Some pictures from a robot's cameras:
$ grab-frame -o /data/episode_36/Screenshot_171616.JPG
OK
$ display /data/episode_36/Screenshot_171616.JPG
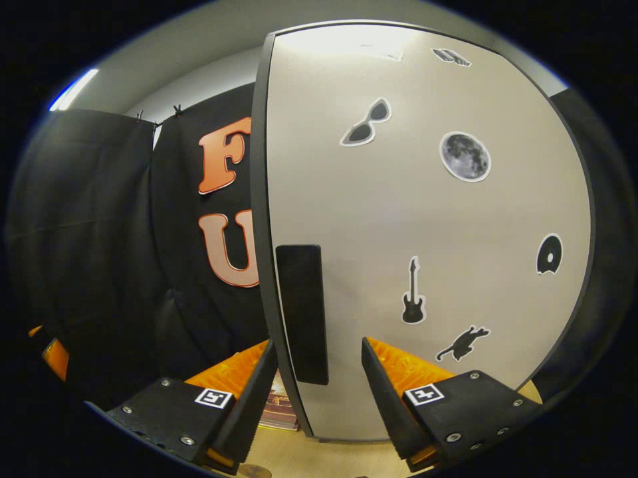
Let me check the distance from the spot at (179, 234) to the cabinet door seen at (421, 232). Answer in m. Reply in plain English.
The straight-line distance between the spot at (179, 234) and the cabinet door seen at (421, 232) is 0.743 metres.
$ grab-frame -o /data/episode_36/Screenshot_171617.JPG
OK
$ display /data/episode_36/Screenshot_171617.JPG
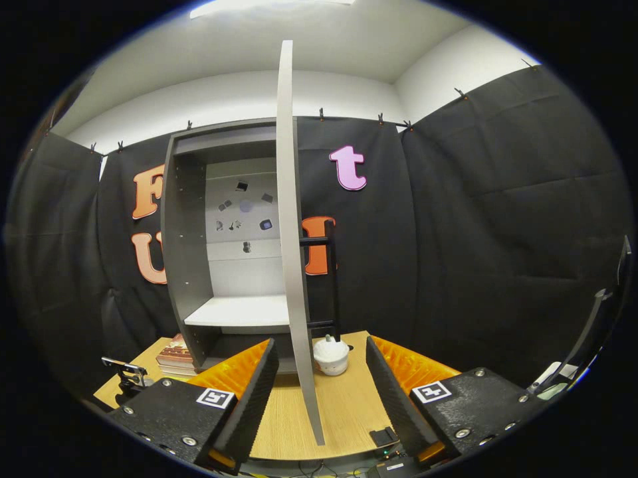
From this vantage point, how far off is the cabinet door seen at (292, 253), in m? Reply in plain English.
From the lens, the cabinet door seen at (292, 253) is about 0.170 metres away.
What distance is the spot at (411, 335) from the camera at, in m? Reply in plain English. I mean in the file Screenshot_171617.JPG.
Seen from the camera, the spot at (411, 335) lies at a depth of 1.036 metres.
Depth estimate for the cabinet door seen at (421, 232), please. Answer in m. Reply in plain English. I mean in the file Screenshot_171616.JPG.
From the lens, the cabinet door seen at (421, 232) is about 0.156 metres away.
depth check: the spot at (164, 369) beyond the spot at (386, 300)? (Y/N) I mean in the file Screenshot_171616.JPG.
Y
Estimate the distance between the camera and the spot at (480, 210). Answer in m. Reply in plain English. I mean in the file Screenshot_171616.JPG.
In camera coordinates, the spot at (480, 210) has a depth of 0.139 metres.
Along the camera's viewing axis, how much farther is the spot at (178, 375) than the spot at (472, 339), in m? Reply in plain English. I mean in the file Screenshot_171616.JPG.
The front-to-back separation from the spot at (472, 339) back to the spot at (178, 375) is 0.542 metres.
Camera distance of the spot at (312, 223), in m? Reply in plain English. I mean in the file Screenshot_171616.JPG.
The depth at the spot at (312, 223) is 0.176 metres.
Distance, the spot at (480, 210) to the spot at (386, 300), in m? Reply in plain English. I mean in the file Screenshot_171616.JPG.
distance from the spot at (480, 210) to the spot at (386, 300) is roughly 0.121 metres
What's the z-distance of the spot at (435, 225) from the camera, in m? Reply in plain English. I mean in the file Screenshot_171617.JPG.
The z-distance from the camera to the spot at (435, 225) is 0.966 metres.
